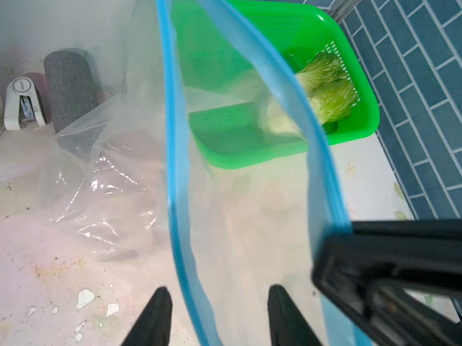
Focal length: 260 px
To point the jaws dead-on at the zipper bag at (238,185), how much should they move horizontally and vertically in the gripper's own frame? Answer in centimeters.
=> right: 3.2; down: 16.3
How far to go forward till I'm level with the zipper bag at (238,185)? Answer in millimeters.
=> 291
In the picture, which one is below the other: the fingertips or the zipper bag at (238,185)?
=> the fingertips
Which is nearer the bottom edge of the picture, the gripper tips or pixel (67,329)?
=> pixel (67,329)
